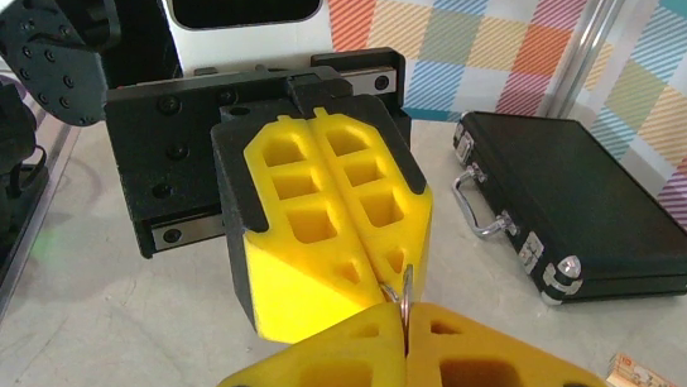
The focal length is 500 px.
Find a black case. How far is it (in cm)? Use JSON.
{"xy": [590, 234], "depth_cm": 52.2}
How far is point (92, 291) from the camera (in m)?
0.40
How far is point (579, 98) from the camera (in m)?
0.88
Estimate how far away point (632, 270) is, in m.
0.50
